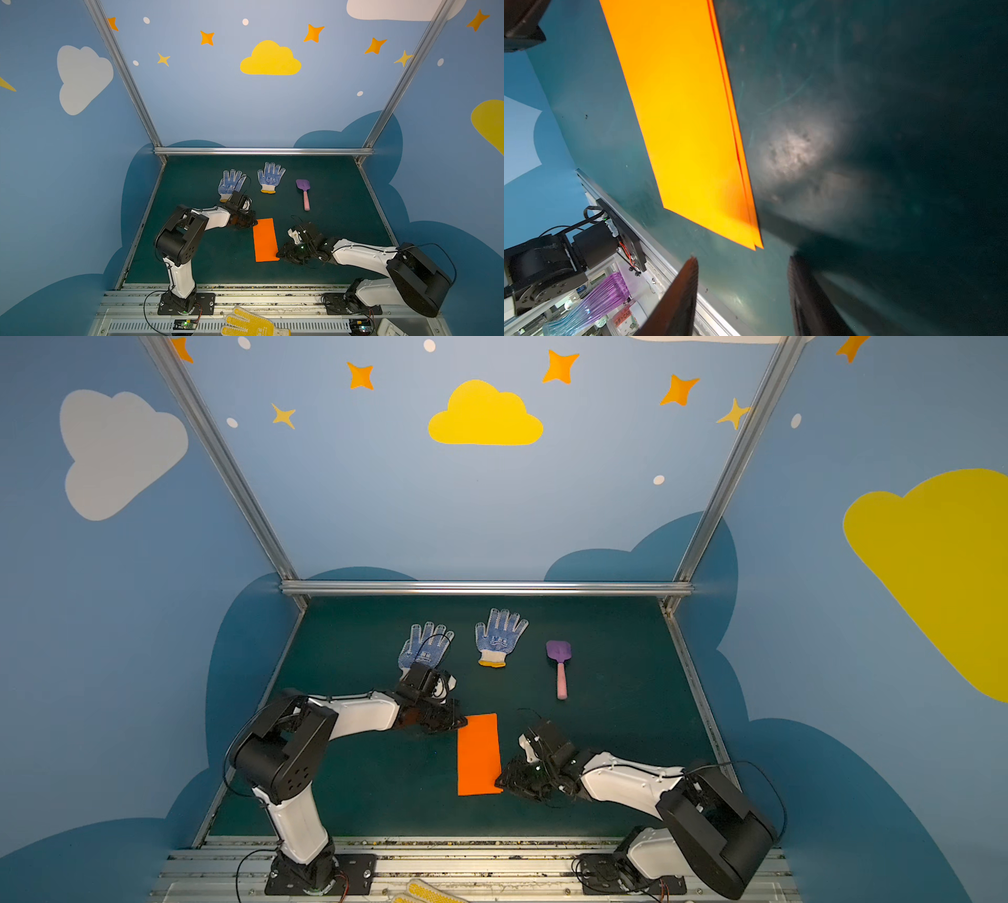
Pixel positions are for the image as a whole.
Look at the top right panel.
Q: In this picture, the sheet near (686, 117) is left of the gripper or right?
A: Left
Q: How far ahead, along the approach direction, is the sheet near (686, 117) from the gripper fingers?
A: Approximately 48 mm
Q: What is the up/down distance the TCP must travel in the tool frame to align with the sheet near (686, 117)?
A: Up 53 mm
